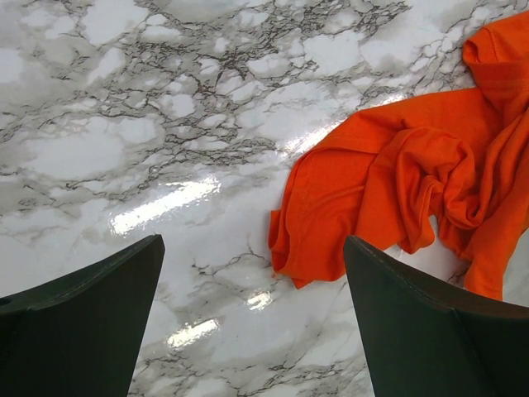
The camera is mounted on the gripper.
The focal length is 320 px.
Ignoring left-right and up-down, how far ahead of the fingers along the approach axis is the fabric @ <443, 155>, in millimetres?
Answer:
136 mm.
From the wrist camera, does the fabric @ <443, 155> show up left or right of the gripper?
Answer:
Right.
